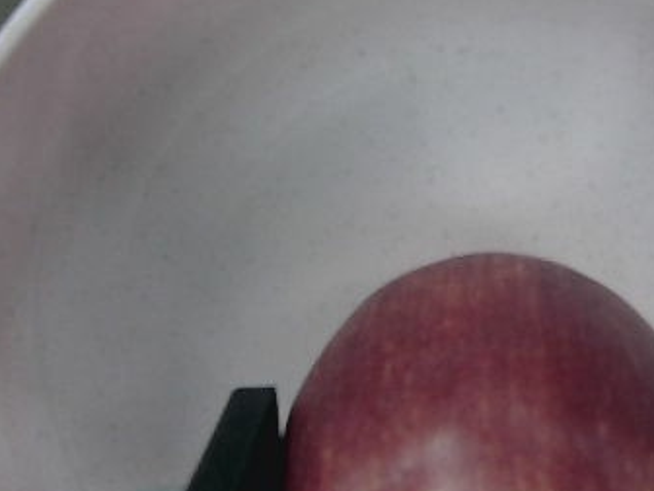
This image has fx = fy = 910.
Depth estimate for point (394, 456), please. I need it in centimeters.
11.2 centimeters
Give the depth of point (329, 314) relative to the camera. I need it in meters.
0.171 meters
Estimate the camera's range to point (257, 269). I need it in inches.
6.6 inches
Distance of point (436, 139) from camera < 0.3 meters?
yes
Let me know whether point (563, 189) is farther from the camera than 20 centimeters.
no
